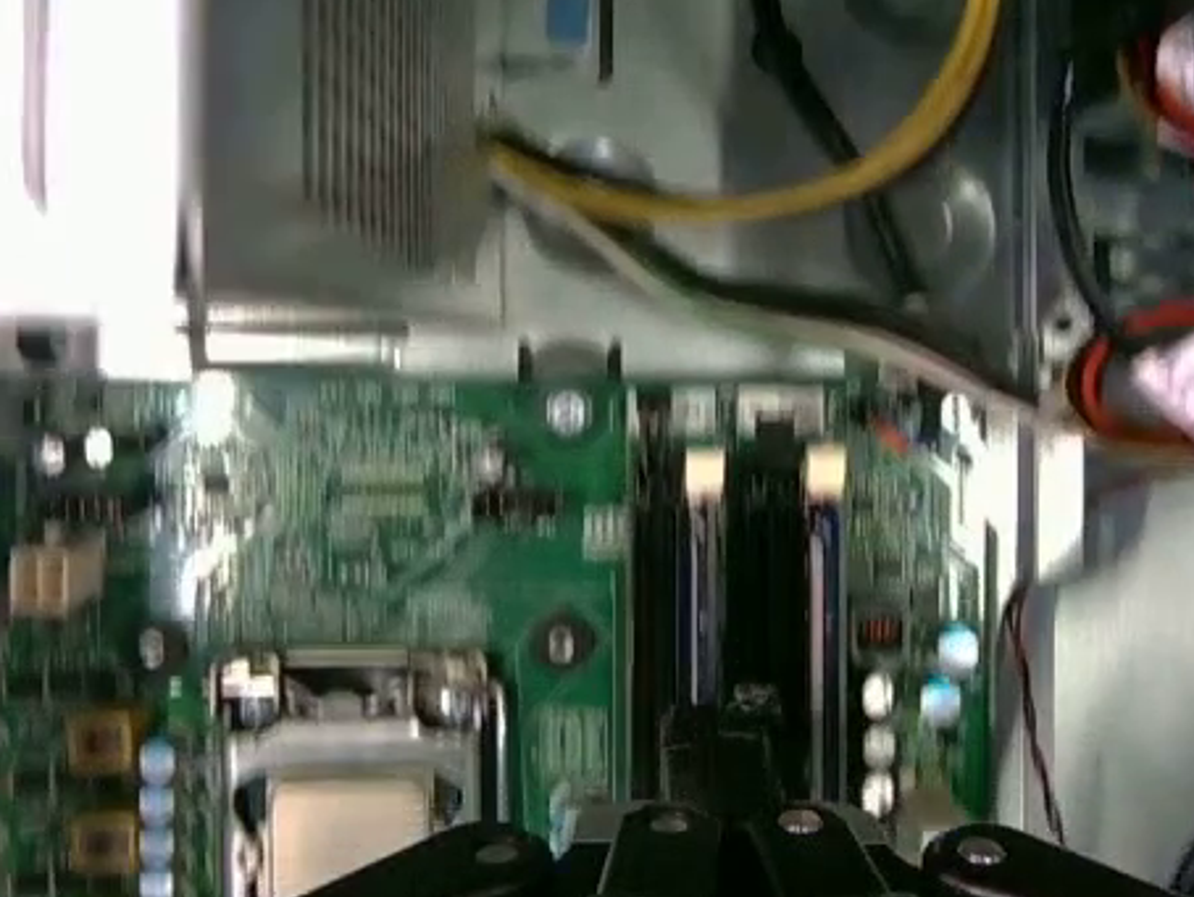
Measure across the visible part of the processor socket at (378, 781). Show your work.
Actual size ≈ 5.0 cm
Opposite edges: (228, 787), (506, 776)
Size in pixels = √((506 − 228)² + (787 − 776)²) = 278 px
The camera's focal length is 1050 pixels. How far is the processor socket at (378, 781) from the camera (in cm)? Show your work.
Depth = focal length × actual size / size in pixels = 1050 × 5.0 / 278 = 18.9 cm
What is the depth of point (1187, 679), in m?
0.215
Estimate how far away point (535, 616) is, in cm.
19.4
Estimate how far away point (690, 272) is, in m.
0.188
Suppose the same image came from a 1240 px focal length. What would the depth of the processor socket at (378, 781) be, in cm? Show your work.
Depth = focal length × actual size / size in pixels = 1240 × 5.0 / 278 = 22.3 cm
